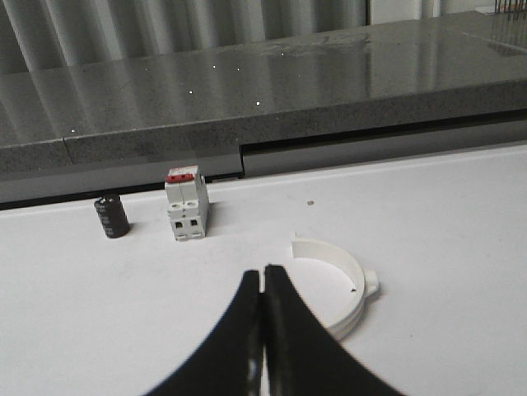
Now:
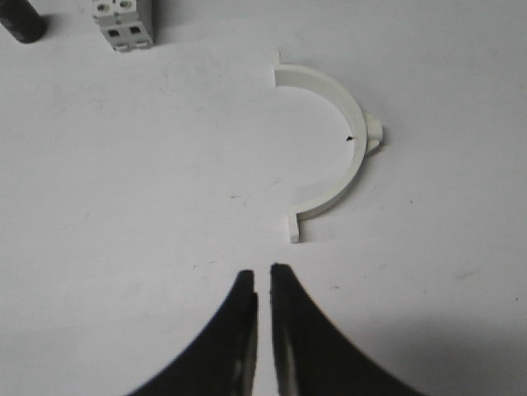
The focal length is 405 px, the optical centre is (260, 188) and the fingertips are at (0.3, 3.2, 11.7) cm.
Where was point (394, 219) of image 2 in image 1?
[395, 349]
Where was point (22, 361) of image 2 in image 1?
out of view
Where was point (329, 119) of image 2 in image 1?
[336, 278]
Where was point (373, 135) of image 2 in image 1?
[370, 281]
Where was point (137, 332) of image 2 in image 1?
out of view
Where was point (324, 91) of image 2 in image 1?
[330, 258]
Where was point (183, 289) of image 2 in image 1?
out of view
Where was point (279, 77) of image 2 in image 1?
[295, 249]
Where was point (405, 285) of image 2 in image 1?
out of view
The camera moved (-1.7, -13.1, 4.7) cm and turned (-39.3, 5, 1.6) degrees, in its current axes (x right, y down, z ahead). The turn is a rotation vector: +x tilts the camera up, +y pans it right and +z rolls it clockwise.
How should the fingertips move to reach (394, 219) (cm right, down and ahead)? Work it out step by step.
Same point in image 1: (395, 349)
Lens distortion: small
Corrected for the turn = (395, 349) rotated by (39.3, -5, -1.6) degrees = (353, 56)
Parallax in y = 56 - 219 = -163 px
Pixels from centre = 56 - 188 = -132 px
Depth = (focal length × move down - pixels from centre × move ahead) / parallax = (405 × (-13.1) - (-132) × 4.7) / (-163) = (-5305.5 - (-620.4)) / (-163) = -4685.1 / (-163) = 28.7 cm
Right of the camera = (x - centre x) × depth / focal length = (394 - 260) × 28.7 / 405 = 9.5 cm
Down from the camera = (y - centre y) × depth / focal length = (219 - 188) × 28.7 / 405 = 2.2 cm
Offset = (right, down, depth) - fingertips = (9.5, 2.2, 28.7) - (0.3, 3.2, 11.7) = (9.2, -1.0, 17.0) cm
Between the fingers? no
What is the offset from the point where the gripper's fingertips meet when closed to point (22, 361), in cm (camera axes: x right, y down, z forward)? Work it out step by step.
Same point in image 1: out of view, so can't triangulate
Estimated depth ≈ 27.0 cm
Right of the camera ≈ -15.7 cm
Down from the camera ≈ 11.4 cm
Offset = (right, down, depth) - fingertips = (-15.7, 11.4, 27.0) - (0.3, 3.2, 11.7) = (-16.0, 8.2, 15.3) cm
Between the fingers? no
